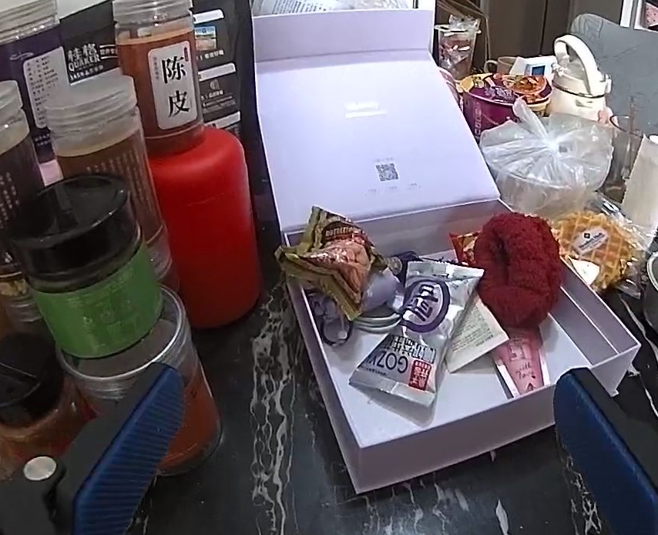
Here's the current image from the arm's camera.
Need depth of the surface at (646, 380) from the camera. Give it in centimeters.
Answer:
about 32.9 centimeters
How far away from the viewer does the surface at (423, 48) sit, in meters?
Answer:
about 0.531 meters
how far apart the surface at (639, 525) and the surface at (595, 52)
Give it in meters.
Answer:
about 1.044 meters
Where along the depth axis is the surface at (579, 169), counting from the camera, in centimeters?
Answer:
about 42.8 centimeters
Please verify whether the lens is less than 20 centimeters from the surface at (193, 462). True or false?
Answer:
false
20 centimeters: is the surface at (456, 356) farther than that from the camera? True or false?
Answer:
true
